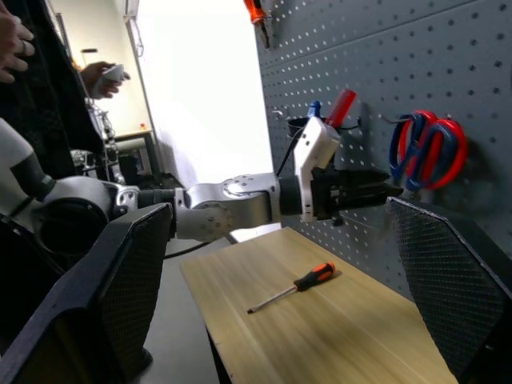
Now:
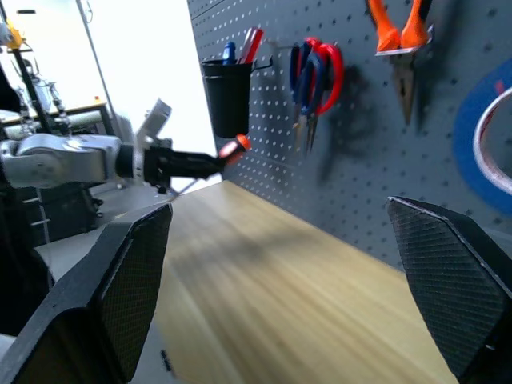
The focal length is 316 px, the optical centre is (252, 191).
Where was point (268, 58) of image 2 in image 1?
[355, 119]
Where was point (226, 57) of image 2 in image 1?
[310, 115]
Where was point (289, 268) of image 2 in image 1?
[382, 346]
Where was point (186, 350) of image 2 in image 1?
out of view
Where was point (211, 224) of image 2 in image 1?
[281, 280]
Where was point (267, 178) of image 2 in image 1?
[340, 232]
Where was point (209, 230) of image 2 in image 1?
[280, 288]
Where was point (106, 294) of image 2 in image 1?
on the gripper
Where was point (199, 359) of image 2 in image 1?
out of view
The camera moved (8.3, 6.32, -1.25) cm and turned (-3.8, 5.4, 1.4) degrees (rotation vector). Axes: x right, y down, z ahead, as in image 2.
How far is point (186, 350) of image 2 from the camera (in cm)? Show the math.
Same point in image 1: out of view, so can't triangulate
Estimated depth ≈ 35.1 cm
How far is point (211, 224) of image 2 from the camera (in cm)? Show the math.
Same point in image 1: (281, 280)
Lens distortion: small
Corrected for the turn = (281, 280) rotated by (3.8, -5.4, -1.4) degrees = (253, 257)
Disparity in x = 253 − 211 = 42 px
Pixels from centre = 253 − 252 = 1 px
Depth = (focal length × move right − pixels from centre × move ahead) / disparity = (316 × 8.3 − 1 × (-1.25)) / 42 = (2622.8 − (-1.25)) / 42 = 2624.05 / 42 = 62.5 cm
